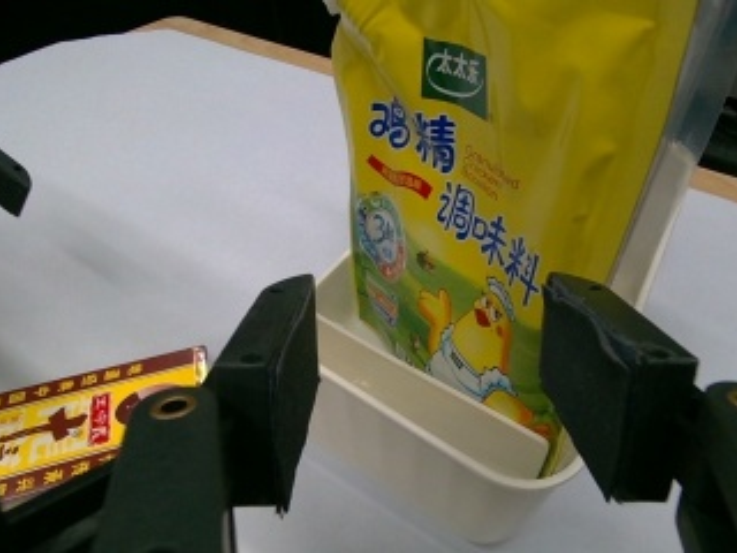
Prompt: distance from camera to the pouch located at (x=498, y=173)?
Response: 15.4 cm.

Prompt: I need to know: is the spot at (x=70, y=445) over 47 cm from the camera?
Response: No.

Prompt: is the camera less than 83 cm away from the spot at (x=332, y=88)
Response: Yes.

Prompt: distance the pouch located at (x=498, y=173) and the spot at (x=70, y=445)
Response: 21.9 cm.

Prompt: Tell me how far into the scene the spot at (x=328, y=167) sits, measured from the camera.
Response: 42.8 cm.

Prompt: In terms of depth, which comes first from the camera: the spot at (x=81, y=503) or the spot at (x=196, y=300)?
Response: The spot at (x=81, y=503).

